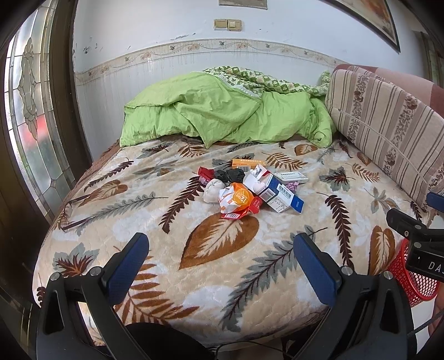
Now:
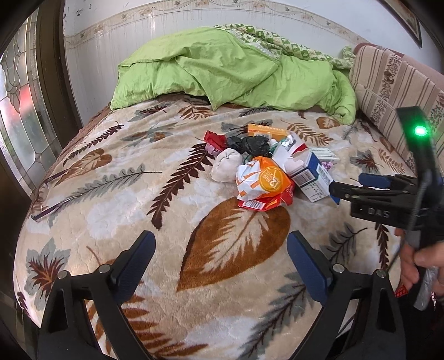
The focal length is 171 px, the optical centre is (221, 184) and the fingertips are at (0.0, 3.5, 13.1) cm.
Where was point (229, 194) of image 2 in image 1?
[216, 210]
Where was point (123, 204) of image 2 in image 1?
[140, 219]
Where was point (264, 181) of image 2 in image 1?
[236, 198]
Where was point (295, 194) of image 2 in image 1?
[264, 207]
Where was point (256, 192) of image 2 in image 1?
[232, 206]
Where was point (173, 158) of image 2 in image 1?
[176, 188]
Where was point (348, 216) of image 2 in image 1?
[309, 220]
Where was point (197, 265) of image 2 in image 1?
[192, 253]
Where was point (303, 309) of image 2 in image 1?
[268, 283]
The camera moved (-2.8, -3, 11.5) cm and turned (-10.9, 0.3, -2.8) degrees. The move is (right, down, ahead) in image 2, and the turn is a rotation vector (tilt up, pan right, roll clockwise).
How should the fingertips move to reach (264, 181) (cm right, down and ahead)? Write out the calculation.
Same point in image 1: (236, 198)
Lens distortion: small
Corrected for the turn = (236, 198) rotated by (10.9, -0.3, 2.8) degrees = (235, 166)
Shift in x = 235 − 264 = -29 px
Pixels from centre = 235 − 221 = 14 px
Depth = (focal length × move right − pixels from centre × move ahead) / shift = (171 × (-2.8) − 14 × 11.5) / (-29) = (-478.8 − 161) / (-29) = -639.8 / (-29) = 22.1 cm
Right of the camera ≈ 5.7 cm
Down from the camera ≈ -0.5 cm
Offset = (right, down, depth) − fingertips = (5.7, -0.5, 22.1) − (0.0, 3.5, 13.1) = (5.7, -4.0, 9.0) cm
If I closed now, would that point be between the fingertips? no
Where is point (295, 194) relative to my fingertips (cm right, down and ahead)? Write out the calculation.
Same point in image 1: (264, 207)
Lens distortion: too large to triangulate
Depth by eye ≈ 27.0 cm
Right of the camera ≈ 12.5 cm
Down from the camera ≈ 1.6 cm
Offset = (right, down, depth) − fingertips = (12.5, 1.6, 27.0) − (0.0, 3.5, 13.1) = (12.5, -1.9, 13.9) cm
If I closed now, would that point be between the fingertips? no
